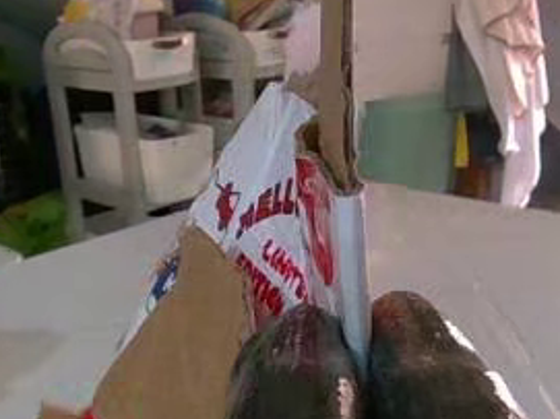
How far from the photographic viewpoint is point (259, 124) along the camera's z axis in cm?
16.6

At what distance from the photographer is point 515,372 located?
45.6 centimetres

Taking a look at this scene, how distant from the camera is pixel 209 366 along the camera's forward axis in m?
0.140

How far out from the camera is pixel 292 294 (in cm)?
13.1

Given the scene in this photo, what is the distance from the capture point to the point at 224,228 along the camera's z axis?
16.3cm
